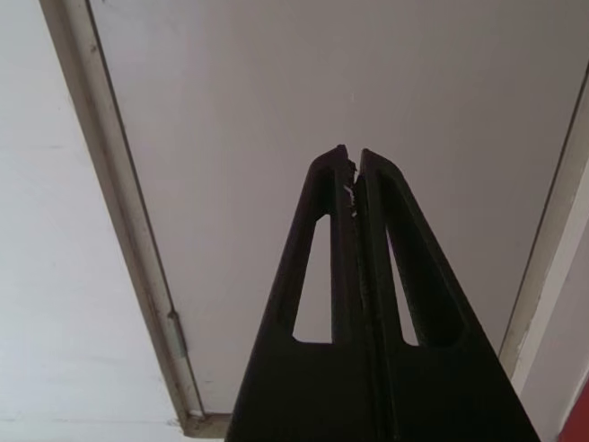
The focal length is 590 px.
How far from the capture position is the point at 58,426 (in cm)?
107.9

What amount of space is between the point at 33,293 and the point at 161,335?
19.5 cm

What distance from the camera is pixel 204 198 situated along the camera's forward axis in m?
0.729

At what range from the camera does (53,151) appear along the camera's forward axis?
0.654m

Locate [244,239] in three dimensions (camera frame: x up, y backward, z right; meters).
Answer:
(-0.022, -0.772, -0.062)

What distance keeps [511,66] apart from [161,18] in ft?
1.173

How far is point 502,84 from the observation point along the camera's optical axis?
60.3cm

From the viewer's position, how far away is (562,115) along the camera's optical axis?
0.627 meters

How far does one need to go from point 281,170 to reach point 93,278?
12.17 inches

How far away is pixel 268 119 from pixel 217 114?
5.6 centimetres

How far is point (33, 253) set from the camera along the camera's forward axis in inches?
30.30

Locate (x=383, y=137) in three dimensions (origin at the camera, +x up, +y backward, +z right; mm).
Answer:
(95, -654, 104)

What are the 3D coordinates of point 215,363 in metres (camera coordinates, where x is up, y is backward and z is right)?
(-0.231, -0.971, -0.124)

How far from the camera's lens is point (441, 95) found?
615 mm

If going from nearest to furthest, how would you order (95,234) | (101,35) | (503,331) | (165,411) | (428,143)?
(101,35)
(428,143)
(95,234)
(503,331)
(165,411)

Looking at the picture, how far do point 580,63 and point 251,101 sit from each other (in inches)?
13.51

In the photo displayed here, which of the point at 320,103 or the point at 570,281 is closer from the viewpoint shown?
the point at 320,103

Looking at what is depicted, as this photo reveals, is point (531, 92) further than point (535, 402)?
No

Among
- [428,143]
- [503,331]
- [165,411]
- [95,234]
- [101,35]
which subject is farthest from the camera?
[165,411]

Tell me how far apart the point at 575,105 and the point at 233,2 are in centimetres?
37.9

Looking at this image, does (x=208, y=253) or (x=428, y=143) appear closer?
(x=428, y=143)

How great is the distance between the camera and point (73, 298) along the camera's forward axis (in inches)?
32.54

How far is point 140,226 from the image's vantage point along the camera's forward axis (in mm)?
767
